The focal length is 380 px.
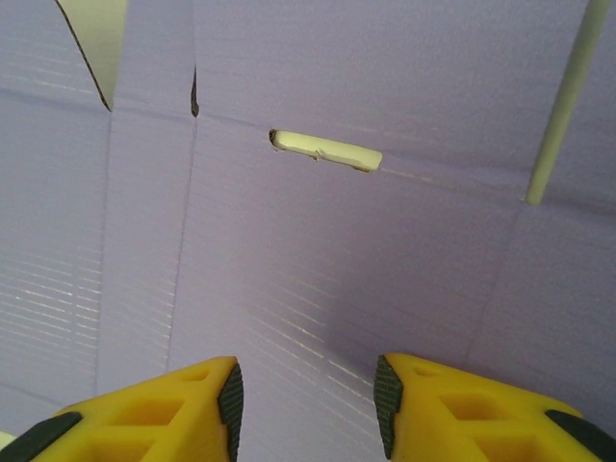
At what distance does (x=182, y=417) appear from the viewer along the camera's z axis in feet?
0.207

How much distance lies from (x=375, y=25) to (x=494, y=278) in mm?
58

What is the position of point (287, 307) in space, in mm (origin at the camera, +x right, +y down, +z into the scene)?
(-6, 21, 102)

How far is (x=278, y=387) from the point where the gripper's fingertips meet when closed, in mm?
20

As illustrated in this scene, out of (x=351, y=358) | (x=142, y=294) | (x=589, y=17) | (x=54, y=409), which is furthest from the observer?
(x=54, y=409)

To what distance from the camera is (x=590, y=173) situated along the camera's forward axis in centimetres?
6.7

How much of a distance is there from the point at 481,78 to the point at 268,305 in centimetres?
7.5

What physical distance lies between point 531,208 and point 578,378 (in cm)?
3.2

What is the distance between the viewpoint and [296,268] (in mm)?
98

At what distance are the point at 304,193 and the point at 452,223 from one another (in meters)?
0.036

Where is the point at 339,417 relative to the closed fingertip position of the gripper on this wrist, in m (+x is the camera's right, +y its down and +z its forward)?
(0.007, 0.013, 0.003)

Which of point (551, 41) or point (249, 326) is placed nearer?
point (551, 41)

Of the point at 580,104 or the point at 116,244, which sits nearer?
the point at 580,104

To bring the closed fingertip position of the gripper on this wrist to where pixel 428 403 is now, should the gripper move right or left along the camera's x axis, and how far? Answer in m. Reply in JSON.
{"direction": "right", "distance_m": 0.020}

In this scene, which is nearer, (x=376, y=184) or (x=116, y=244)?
(x=376, y=184)

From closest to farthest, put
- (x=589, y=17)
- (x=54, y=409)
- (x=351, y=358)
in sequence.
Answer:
(x=589, y=17), (x=351, y=358), (x=54, y=409)

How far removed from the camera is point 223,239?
0.108m

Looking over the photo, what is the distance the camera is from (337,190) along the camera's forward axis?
0.295 feet

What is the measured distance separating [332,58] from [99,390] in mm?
141

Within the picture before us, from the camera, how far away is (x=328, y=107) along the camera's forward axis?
0.087 metres

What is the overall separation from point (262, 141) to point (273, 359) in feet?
0.213

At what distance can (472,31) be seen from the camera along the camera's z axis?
0.071m

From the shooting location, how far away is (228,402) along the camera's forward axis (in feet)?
0.270

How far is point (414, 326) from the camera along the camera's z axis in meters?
0.083

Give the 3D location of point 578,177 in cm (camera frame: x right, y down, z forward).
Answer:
(4.9, -1.0, 6.8)

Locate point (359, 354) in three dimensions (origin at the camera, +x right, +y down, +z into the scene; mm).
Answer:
(12, 30, 91)

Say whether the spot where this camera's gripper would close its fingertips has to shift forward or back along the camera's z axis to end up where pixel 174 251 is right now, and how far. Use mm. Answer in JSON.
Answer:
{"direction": "forward", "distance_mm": 23}
